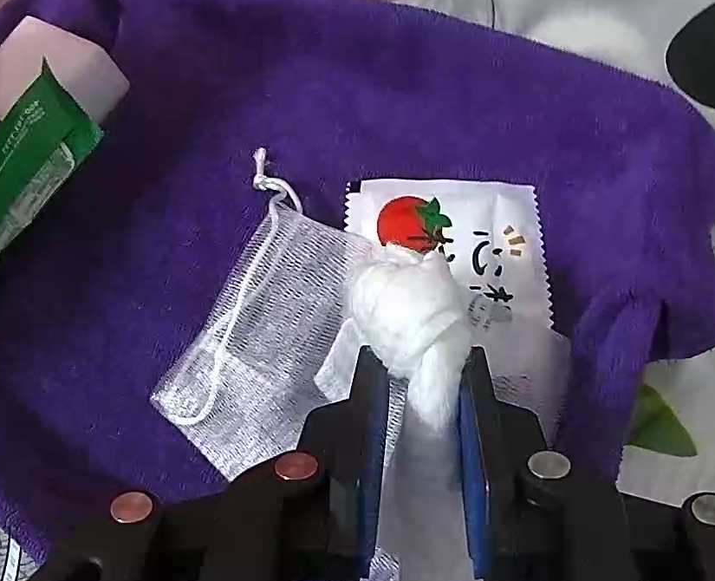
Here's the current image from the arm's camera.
Question: Assess if the spot at (299, 9) is at a larger distance from the camera than the knotted white gauze wad at (409, 323). Yes or no?
Answer: Yes.

Question: what is distance of the spot at (379, 300) to the camera
(in mm)
Answer: About 127 millimeters.

Question: Judging from the image, how far is the spot at (406, 171) from the knotted white gauze wad at (409, 323)? (in mm)
Answer: About 76 millimeters.

Question: The spot at (633, 386) or the spot at (430, 144): which one is farther away from the camera?
Answer: The spot at (430, 144).

Question: From this vantage point, how far off is the spot at (364, 209)? (in mm)
Answer: About 170 millimeters.

Question: How far away from the viewer does the spot at (406, 171) sit? (in mm)
Answer: About 178 millimeters.

